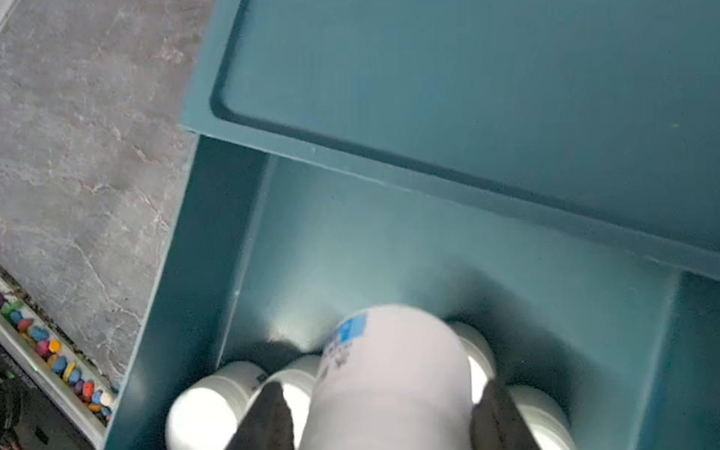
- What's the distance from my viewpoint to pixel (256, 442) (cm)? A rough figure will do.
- approx. 9cm
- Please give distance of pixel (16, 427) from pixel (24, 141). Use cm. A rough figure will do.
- approx. 22cm
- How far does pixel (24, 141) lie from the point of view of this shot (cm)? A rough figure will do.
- approx. 46cm
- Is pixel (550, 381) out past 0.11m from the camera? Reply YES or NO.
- YES
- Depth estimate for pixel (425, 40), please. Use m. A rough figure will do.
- approx. 0.15m
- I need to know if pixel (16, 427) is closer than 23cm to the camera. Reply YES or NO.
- NO
